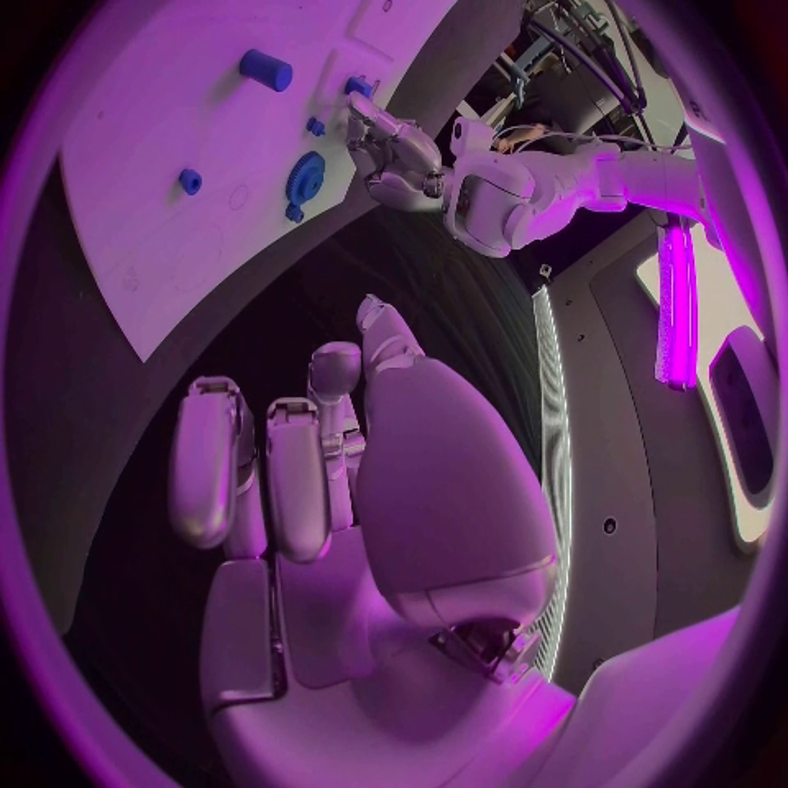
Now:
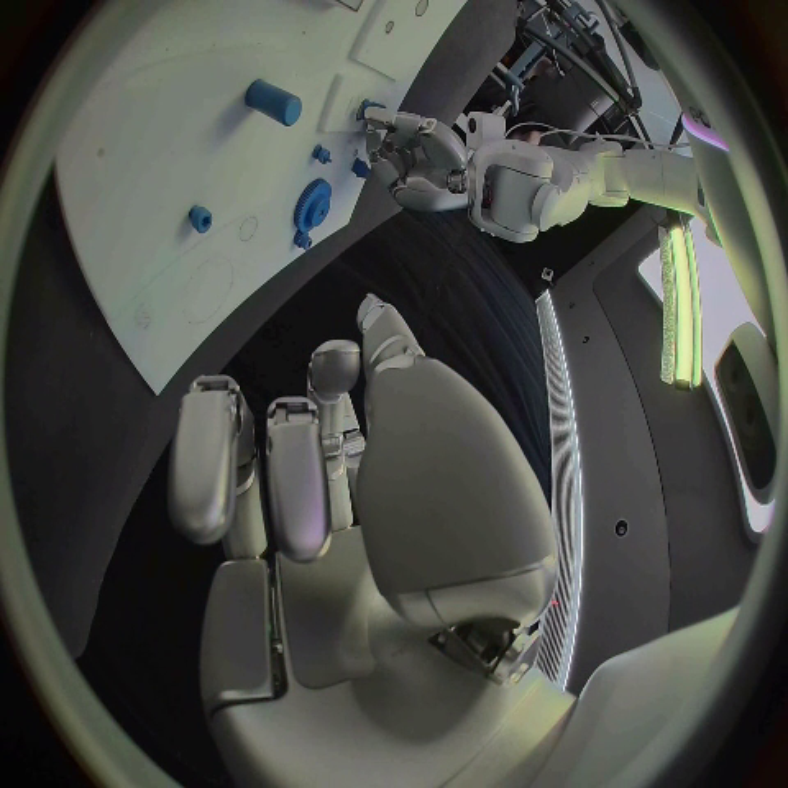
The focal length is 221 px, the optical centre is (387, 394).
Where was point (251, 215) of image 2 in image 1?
[242, 184]
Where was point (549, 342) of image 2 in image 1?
[544, 338]
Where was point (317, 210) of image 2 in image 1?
[310, 184]
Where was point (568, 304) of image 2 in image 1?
[565, 301]
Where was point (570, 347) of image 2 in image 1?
[565, 344]
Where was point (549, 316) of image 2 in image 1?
[545, 312]
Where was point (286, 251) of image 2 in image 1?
[278, 224]
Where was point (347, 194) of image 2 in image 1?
[341, 171]
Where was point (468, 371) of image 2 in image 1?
[462, 360]
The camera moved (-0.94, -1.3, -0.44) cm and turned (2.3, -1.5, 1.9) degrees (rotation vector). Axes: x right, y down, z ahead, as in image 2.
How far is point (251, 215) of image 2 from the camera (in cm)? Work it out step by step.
Match in image 1: (242, 184)
Lens distortion: too large to triangulate
Depth ≈ 16.0 cm
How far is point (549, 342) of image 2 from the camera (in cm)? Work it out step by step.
Match in image 1: (544, 338)
Lens distortion: too large to triangulate
Depth ≈ 198.0 cm
